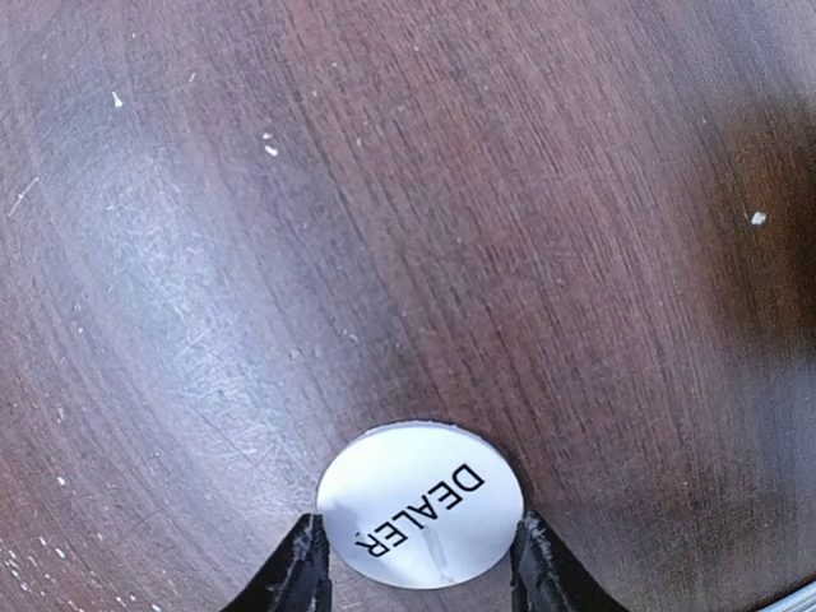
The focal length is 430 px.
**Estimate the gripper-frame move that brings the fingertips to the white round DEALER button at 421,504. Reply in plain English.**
From the current fingertip position, the white round DEALER button at 421,504 is reached by moving 0 millimeters left, 13 millimeters up and 1 millimeter back.

